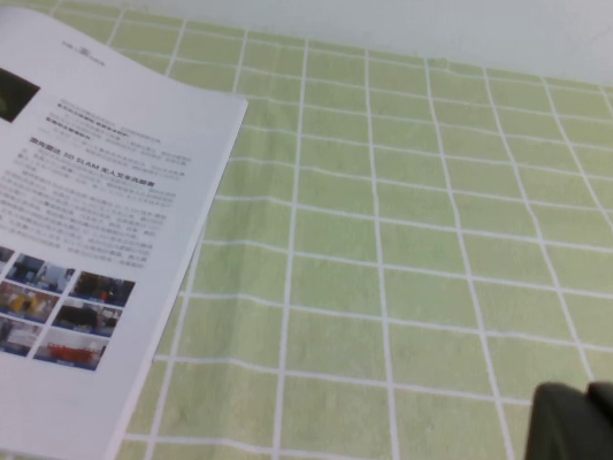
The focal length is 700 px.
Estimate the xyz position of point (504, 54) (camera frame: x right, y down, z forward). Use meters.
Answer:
(0.161, -0.143, 0.577)

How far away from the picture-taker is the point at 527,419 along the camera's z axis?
0.305 m

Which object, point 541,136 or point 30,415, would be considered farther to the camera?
point 541,136

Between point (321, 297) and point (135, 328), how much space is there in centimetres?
9.1

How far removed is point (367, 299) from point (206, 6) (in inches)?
12.72

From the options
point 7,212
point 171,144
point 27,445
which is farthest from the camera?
point 171,144

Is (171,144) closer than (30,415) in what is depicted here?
No

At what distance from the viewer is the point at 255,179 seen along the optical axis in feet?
1.357

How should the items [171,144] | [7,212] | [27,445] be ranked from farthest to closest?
[171,144] > [7,212] > [27,445]

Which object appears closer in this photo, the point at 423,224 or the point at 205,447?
the point at 205,447

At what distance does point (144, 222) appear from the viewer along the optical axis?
1.208 ft

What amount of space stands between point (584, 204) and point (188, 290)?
0.262m

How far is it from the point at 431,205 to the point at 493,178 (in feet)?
0.194

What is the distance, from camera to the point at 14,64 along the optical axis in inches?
16.66

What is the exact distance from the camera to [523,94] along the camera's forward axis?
0.554 metres

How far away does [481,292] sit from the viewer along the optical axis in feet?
1.200

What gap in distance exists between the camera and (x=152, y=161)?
0.411m

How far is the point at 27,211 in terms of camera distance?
0.360 m

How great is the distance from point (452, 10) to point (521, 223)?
0.711 feet

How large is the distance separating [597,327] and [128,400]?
23.4 cm

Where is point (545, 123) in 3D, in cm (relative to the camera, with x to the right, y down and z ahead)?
(17.7, -7.9, 52.3)

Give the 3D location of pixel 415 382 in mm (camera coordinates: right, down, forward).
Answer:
(49, 68, 311)

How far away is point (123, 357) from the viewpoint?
11.74 inches
